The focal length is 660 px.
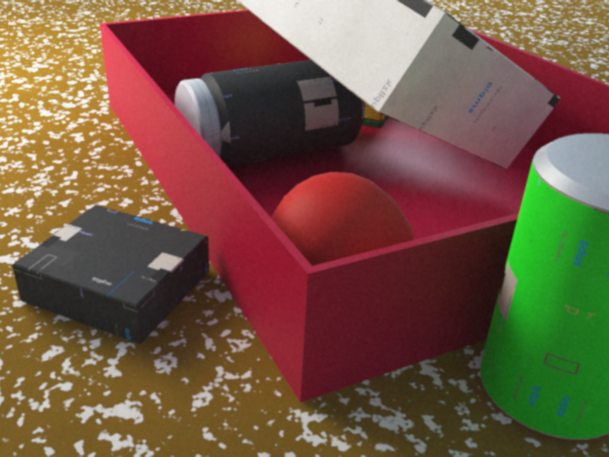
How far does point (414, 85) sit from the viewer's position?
14.13 inches

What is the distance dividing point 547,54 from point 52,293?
25.62 inches

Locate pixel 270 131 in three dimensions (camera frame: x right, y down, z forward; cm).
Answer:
(-2.5, -7.0, 47.2)

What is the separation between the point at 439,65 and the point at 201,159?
141 mm

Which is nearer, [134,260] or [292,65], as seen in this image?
[134,260]

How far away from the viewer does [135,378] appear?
317 millimetres

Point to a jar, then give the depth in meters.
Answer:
[270, 111], 0.468 meters

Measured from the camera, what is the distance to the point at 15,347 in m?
0.330

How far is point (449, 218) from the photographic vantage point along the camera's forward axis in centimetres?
45.2

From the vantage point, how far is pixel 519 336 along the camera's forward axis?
285 mm

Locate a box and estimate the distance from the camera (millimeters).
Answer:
(113,271), 345 millimeters

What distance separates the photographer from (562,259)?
256 millimetres

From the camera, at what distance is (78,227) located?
0.380 m

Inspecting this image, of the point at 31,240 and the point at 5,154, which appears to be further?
the point at 5,154

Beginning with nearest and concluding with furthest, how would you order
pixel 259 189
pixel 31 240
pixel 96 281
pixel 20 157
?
pixel 96 281, pixel 31 240, pixel 259 189, pixel 20 157

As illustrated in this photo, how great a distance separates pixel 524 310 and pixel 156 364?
17.5 cm

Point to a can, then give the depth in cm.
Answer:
(584, 285), 25.5 cm

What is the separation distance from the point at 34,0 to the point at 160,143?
2.001 ft

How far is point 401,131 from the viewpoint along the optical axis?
574 millimetres

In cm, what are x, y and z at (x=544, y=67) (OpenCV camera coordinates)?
(18.6, -12.5, 52.1)
